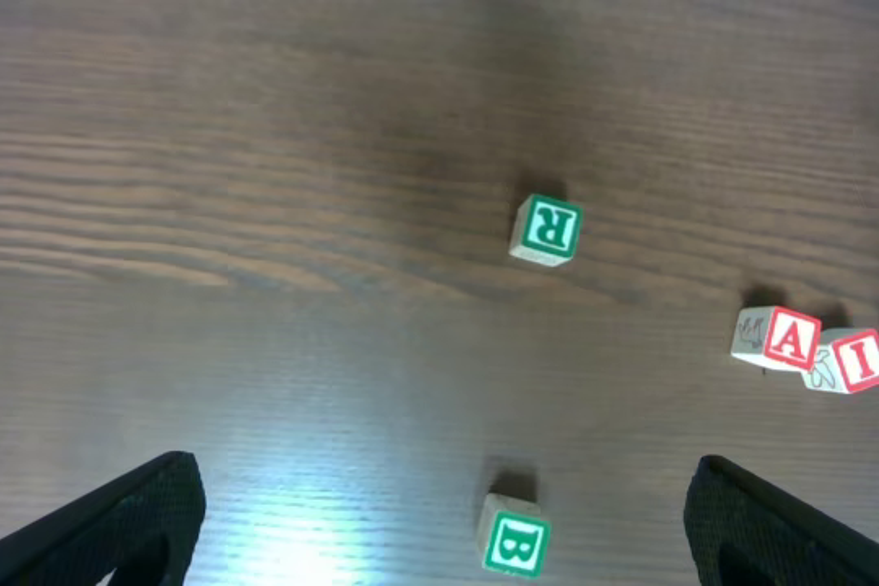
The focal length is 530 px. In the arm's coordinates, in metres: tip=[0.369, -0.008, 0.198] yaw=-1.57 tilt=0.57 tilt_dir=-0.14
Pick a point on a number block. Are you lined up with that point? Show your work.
Number block: pixel (778, 332)
Where the gripper would land: (403, 393)
Error right in the picture ≈ 0.204 m
Error up in the picture ≈ 0.036 m
Picture right, in the arm's axes = (cos(yaw), sin(yaw)) = (cos(-1.57), sin(-1.57)) = (0.001, -1.000)
Picture up, in the arm's axes = (-sin(yaw), cos(yaw)) = (1.000, 0.001)
Move = error right × picture right + error up × picture up = 0.204 × (0.001, -1.000) + 0.036 × (1.000, 0.001) = (0.036, -0.204) m
Goal = tip + move = (0.369, -0.008) + (0.036, -0.204) = (0.405, -0.212) m
Distance to move = √(0.036² + (-0.204)²) = 0.207 m
Lined up (within 0.02 m)? 0.207 ≥ 0.02, so no
